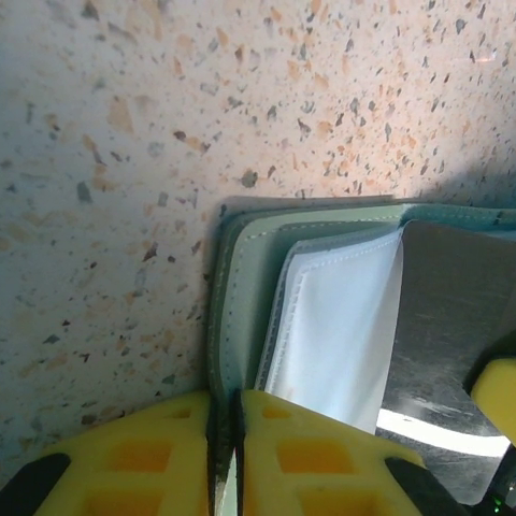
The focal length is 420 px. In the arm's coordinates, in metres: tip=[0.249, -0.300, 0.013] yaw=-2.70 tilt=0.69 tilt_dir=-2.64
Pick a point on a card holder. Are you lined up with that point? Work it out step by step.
Card holder: at (247, 270)
Where the gripper would land, going straight down: (225, 411)
Offset right in the picture ≈ 0.005 m
Offset up in the picture ≈ 0.034 m
Picture right, in the arm's axes = (cos(yaw), sin(yaw)) = (cos(-2.70), sin(-2.70)) = (-0.904, -0.427)
Picture up, in the arm's axes = (-sin(yaw), cos(yaw)) = (0.427, -0.904)
Move = offset right * picture right + offset up * picture up = 0.005 * (-0.904, -0.427) + 0.034 * (0.427, -0.904) = (0.010, -0.033) m
Goal = tip + move = (0.249, -0.300) + (0.010, -0.033) = (0.259, -0.333) m
Length of the move = sqrt(0.010^2 + (-0.033)^2) = 0.034 m
Lined up (within 0.02 m)? 0.034 >= 0.02, so no
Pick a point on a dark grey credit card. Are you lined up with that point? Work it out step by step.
Dark grey credit card: at (457, 312)
Where the gripper would land, going straight down: (225, 411)
Offset right in the picture ≈ 0.072 m
Offset up in the picture ≈ 0.006 m
Picture right, in the arm's axes = (cos(yaw), sin(yaw)) = (cos(-2.70), sin(-2.70)) = (-0.904, -0.427)
Picture up, in the arm's axes = (-sin(yaw), cos(yaw)) = (0.427, -0.904)
Move = offset right * picture right + offset up * picture up = 0.072 * (-0.904, -0.427) + 0.006 * (0.427, -0.904) = (-0.063, -0.036) m
Goal = tip + move = (0.249, -0.300) + (-0.063, -0.036) = (0.186, -0.336) m
Length of the move = sqrt((-0.063)^2 + (-0.036)^2) = 0.073 m
Lined up (within 0.02 m)? 0.073 >= 0.02, so no
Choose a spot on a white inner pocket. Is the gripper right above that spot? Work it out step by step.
White inner pocket: at (333, 324)
Where the gripper would land, going straight down: (225, 411)
Offset right in the picture ≈ 0.031 m
Offset up in the picture ≈ 0.013 m
Picture right, in the arm's axes = (cos(yaw), sin(yaw)) = (cos(-2.70), sin(-2.70)) = (-0.904, -0.427)
Picture up, in the arm's axes = (-sin(yaw), cos(yaw)) = (0.427, -0.904)
Move = offset right * picture right + offset up * picture up = 0.031 * (-0.904, -0.427) + 0.013 * (0.427, -0.904) = (-0.022, -0.025) m
Goal = tip + move = (0.249, -0.300) + (-0.022, -0.025) = (0.227, -0.325) m
Length of the move = sqrt((-0.022)^2 + (-0.025)^2) = 0.033 m
Lined up (within 0.02 m)? 0.033 >= 0.02, so no
